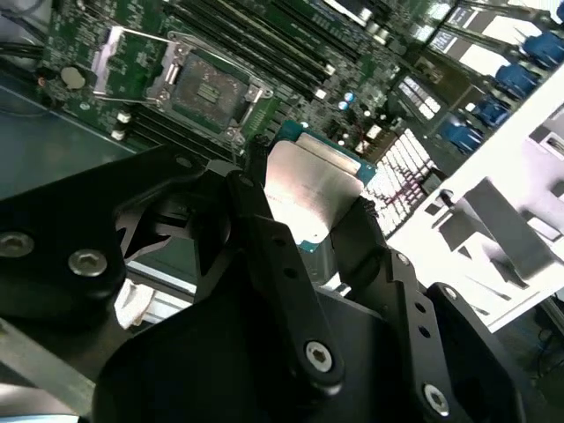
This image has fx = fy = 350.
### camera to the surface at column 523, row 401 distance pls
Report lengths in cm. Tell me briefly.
I'd say 7.8 centimeters.

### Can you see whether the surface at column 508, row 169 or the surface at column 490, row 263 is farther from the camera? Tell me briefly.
The surface at column 490, row 263 is deeper.

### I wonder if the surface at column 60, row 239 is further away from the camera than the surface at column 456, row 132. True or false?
false

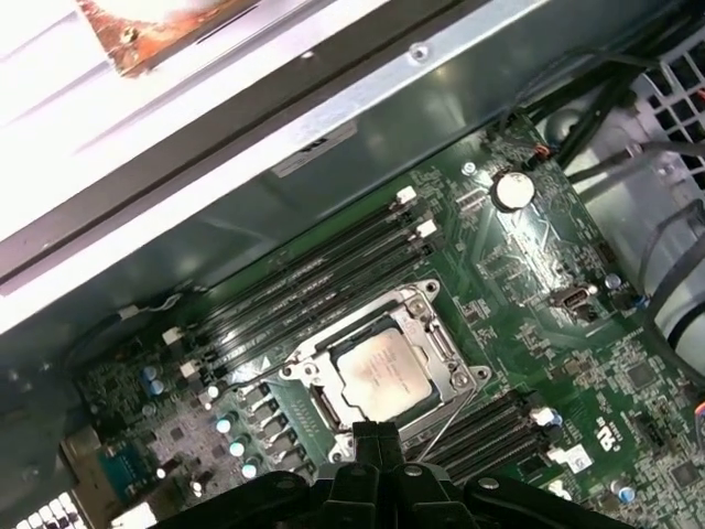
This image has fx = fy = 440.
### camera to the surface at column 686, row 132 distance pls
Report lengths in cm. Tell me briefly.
I'd say 23.1 centimeters.

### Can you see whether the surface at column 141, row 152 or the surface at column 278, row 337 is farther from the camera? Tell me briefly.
The surface at column 278, row 337 is deeper.

